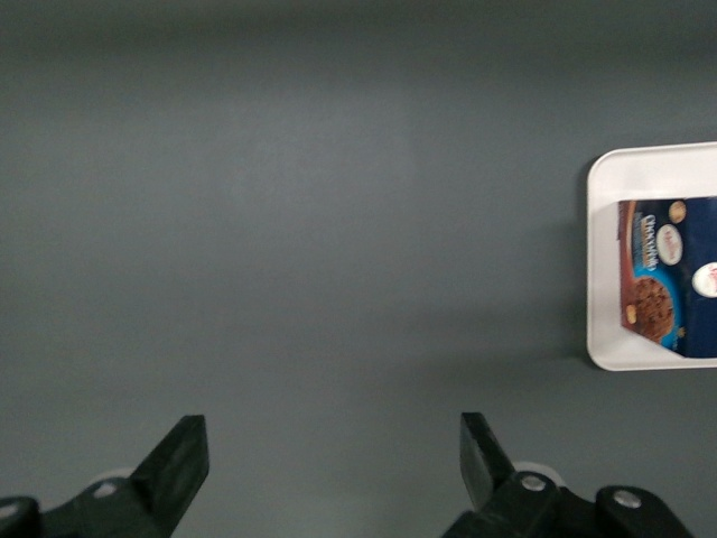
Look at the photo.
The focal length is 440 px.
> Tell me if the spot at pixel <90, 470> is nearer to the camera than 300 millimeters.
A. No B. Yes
A
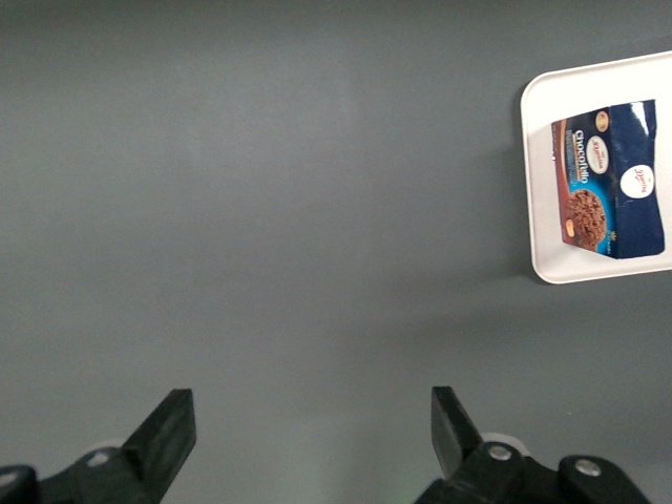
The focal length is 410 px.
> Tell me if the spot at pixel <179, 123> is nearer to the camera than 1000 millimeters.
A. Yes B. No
A
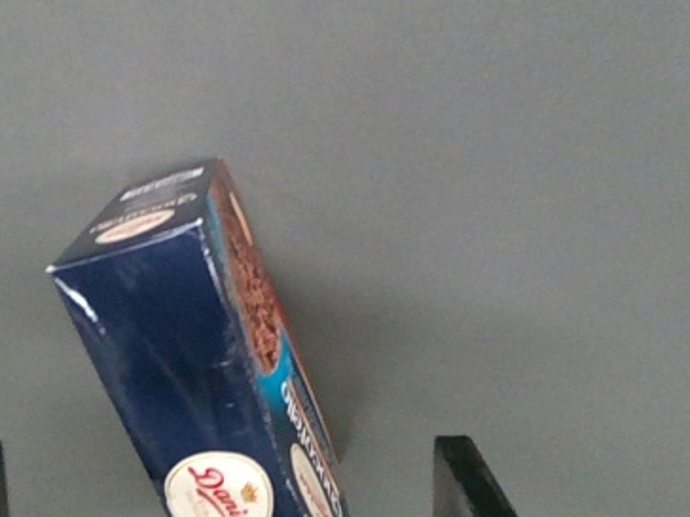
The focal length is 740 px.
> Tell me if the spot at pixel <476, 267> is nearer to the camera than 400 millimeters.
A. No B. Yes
B
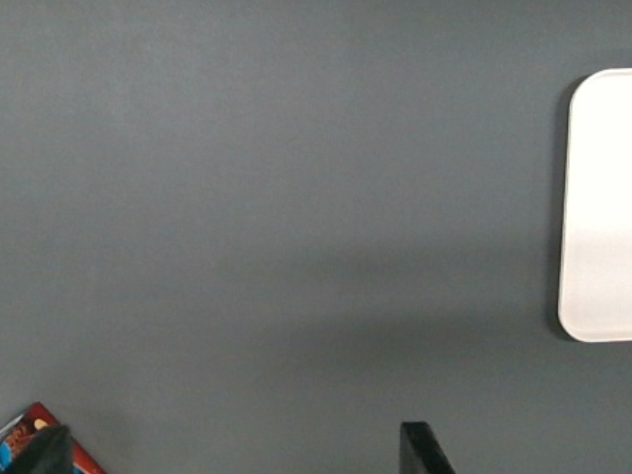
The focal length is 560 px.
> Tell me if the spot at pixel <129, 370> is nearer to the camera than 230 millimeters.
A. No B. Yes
A
